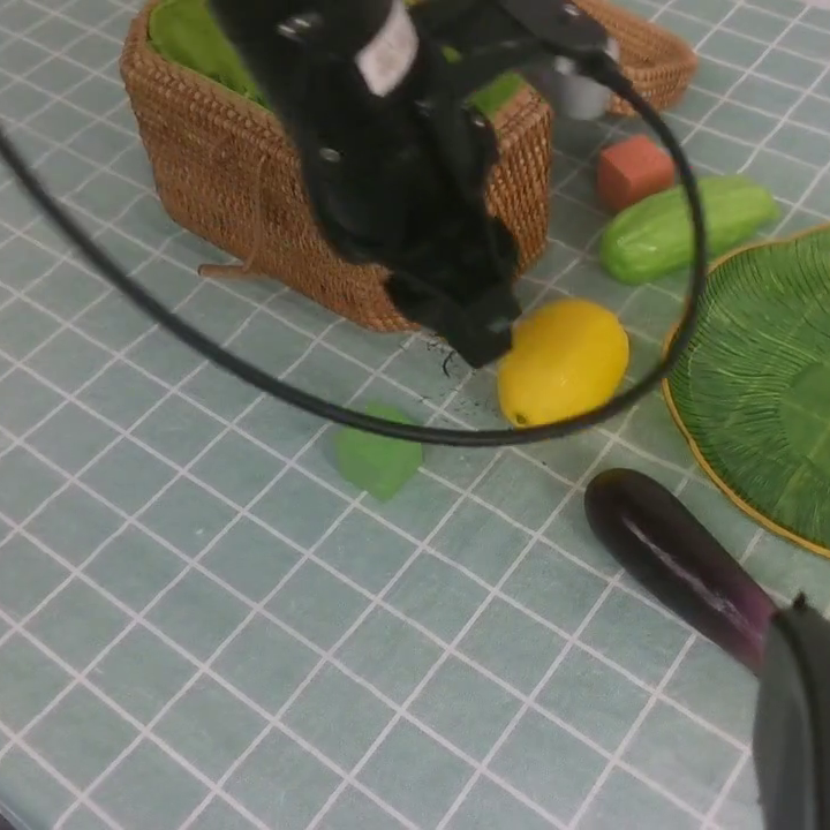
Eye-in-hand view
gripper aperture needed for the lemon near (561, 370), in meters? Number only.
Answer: 0.076
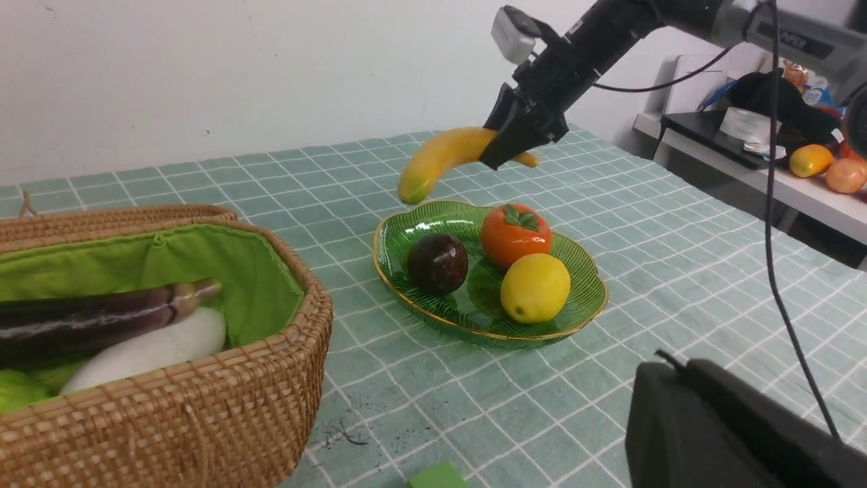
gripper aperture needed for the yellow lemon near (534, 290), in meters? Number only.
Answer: 0.066
